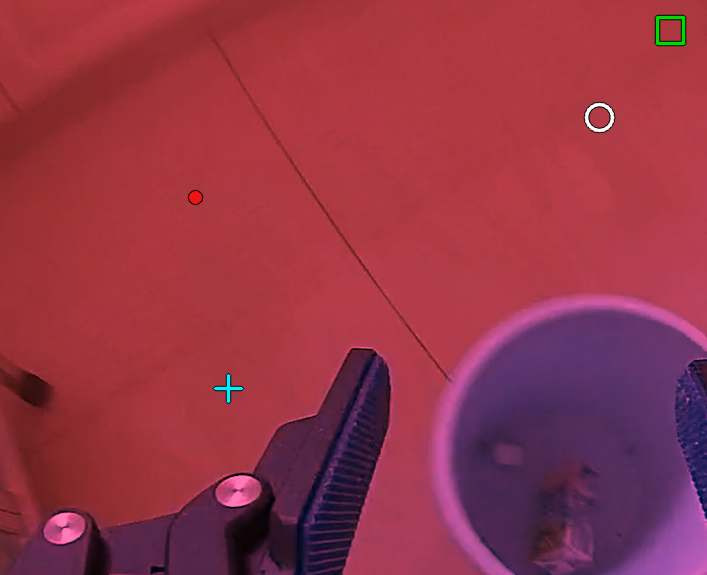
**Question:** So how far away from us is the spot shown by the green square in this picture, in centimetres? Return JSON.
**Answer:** {"answer_cm": 96.9}

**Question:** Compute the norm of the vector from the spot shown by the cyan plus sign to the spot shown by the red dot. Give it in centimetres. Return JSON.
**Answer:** {"answer_cm": 28.0}

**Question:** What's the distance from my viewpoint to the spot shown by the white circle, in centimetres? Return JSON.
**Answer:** {"answer_cm": 90.9}

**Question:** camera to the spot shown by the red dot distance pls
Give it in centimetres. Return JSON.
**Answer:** {"answer_cm": 91.9}

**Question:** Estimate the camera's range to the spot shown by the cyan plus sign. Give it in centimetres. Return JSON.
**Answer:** {"answer_cm": 80.0}

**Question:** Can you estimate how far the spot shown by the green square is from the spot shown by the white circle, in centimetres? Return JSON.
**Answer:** {"answer_cm": 25.5}

